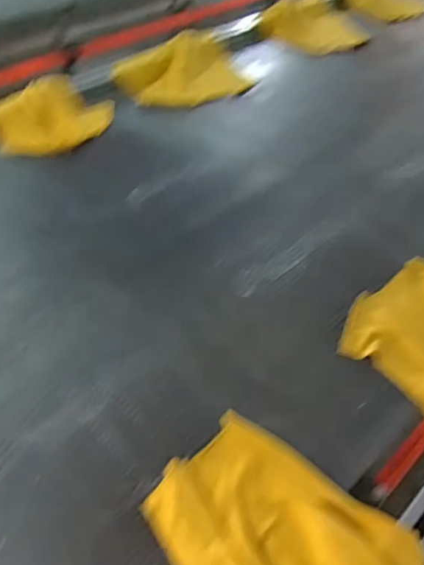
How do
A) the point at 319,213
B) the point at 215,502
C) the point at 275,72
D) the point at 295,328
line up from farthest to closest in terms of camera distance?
the point at 275,72 → the point at 319,213 → the point at 295,328 → the point at 215,502

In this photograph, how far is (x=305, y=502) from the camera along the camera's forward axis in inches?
27.39

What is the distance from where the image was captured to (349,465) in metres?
0.751

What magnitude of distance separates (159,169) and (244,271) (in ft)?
1.255

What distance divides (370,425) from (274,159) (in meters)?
0.754

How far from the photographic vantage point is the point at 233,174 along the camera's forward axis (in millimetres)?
1259

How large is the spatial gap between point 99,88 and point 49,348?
0.939m

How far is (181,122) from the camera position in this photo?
1.399m

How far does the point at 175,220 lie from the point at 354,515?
69.6 centimetres

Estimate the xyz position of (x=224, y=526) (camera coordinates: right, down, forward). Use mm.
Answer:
(18, 333, 685)

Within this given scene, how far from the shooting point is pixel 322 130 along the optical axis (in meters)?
1.419

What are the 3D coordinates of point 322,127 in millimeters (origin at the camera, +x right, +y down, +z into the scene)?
(313, -437, 1440)

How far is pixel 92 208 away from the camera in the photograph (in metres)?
1.122

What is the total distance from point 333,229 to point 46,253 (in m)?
0.601

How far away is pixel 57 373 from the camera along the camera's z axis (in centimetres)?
83.3

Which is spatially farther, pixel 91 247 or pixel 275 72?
pixel 275 72

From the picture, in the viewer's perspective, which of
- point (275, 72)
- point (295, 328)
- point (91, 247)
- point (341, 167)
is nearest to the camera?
point (295, 328)

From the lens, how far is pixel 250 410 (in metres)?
0.794

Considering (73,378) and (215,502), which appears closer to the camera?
(215,502)

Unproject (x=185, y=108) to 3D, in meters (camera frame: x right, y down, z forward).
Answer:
(-0.073, -0.489, 1.453)

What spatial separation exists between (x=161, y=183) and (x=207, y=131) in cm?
27.7

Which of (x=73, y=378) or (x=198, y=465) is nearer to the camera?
(x=198, y=465)

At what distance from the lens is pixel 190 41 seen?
1590 mm
